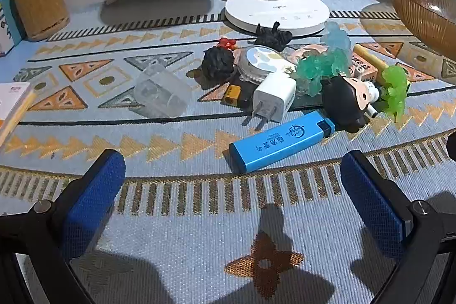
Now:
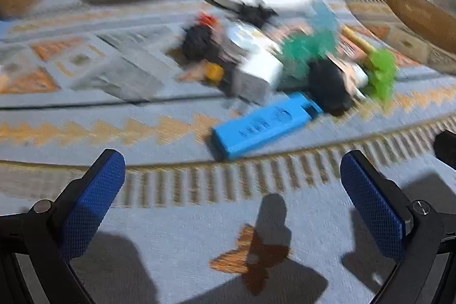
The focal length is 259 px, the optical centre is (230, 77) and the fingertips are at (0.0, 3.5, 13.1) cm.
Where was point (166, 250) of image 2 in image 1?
[183, 255]
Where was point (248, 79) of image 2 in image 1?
[265, 98]
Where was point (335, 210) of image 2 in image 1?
[346, 220]
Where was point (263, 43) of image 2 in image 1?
[279, 64]
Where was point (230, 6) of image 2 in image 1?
[248, 29]
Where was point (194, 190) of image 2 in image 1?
[212, 200]
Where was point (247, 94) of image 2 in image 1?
[263, 112]
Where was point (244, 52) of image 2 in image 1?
[261, 73]
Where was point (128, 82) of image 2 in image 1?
[153, 102]
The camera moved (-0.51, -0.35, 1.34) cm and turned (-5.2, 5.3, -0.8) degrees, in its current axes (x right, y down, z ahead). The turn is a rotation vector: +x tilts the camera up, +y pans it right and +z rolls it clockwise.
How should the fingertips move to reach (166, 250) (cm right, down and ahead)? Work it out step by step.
In image 1: (183, 255)
Lens distortion: large, but it mostly cancels out here
Corrected for the turn = (183, 255) rotated by (5.2, -5.3, 0.8) degrees = (159, 225)
Shift in y = 225 - 250 = -25 px
Pixels from centre = 225 - 77 = 148 px
Depth = (focal length · move down - pixels from centre · move ahead) / shift = (259 · (-0.35) - 148 · 1.34) / (-25) = (-90.65 - 198.32) / (-25) = -288.97 / (-25) = 11.6 cm
Right of the camera ≈ -3.5 cm
Down from the camera ≈ 9.6 cm
From the fingertips = (right, down, depth) - fingertips = (-3.5, 9.6, 11.6) - (0.0, 3.5, 13.1) = (-3.5, 6.1, -1.5) cm
Between the fingers? no
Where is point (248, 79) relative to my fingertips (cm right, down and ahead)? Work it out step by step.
In image 1: (265, 98)
Lens distortion: small
Corrected for the turn = (265, 98) rotated by (5.2, -5.3, 0.8) degrees = (241, 75)
Shift in x = 241 - 248 = -7 px, too small to triangulate
Depth by eye ≈ 19.2 cm
Right of the camera = (x - centre x) · depth / focal length = (248 - 230) · 19.2 / 259 = 1.3 cm
Down from the camera = (y - centre y) · depth / focal length = (79 - 77) · 19.2 / 259 = 0.1 cm
From the fingertips = (right, down, depth) - fingertips = (1.3, 0.1, 19.2) - (0.0, 3.5, 13.1) = (1.3, -3.4, 6.1) cm
Between the fingers? no
